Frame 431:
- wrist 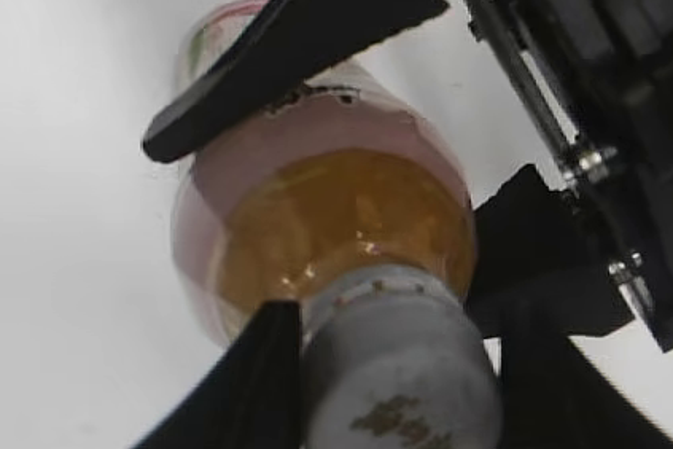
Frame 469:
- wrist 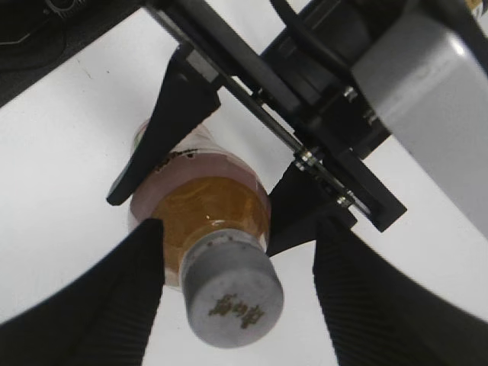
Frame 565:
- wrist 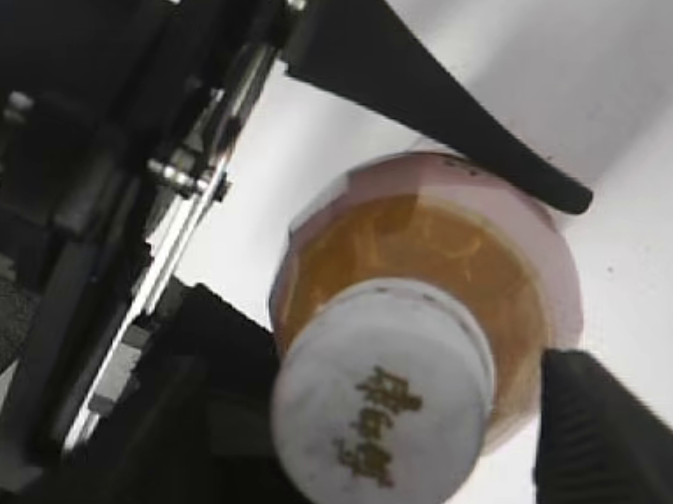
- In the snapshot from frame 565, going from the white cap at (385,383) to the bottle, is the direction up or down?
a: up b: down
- a
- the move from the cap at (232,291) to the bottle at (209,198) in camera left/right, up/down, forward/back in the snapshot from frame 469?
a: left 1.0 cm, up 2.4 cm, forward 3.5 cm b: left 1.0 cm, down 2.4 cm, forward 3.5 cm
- a
